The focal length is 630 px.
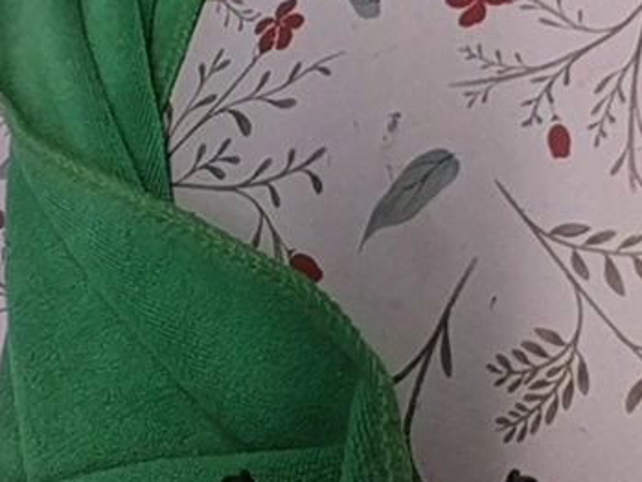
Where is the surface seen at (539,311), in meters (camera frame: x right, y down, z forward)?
(0.047, 0.016, 0.128)

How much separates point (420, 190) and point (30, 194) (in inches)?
4.37

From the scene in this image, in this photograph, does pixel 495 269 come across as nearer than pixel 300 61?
Yes

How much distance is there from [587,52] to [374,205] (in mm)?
65

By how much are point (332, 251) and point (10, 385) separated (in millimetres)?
109

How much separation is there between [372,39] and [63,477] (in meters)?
0.143

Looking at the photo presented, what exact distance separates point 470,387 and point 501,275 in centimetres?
2.6

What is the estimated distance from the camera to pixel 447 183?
0.479ft

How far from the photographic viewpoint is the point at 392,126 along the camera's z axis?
0.517 ft

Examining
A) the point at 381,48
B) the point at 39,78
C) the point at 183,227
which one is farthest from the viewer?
the point at 39,78

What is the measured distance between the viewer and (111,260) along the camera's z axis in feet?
0.495

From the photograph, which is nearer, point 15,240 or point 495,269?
point 495,269

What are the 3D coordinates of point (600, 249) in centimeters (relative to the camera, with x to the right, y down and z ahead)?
(6.0, 0.2, 12.5)

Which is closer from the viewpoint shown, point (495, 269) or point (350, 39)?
point (495, 269)

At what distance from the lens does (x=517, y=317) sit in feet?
0.429

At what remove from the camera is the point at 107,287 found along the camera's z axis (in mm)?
153

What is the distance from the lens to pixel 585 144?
5.18 inches

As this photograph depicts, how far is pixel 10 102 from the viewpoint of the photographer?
18.6 cm

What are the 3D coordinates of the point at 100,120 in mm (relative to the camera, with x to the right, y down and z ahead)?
(-67, -35, 180)

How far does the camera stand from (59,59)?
0.619ft

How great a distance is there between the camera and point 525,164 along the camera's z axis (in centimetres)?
13.8

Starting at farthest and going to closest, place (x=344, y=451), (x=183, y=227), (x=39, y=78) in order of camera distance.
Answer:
(x=39, y=78) > (x=183, y=227) > (x=344, y=451)

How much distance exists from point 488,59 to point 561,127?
0.027m
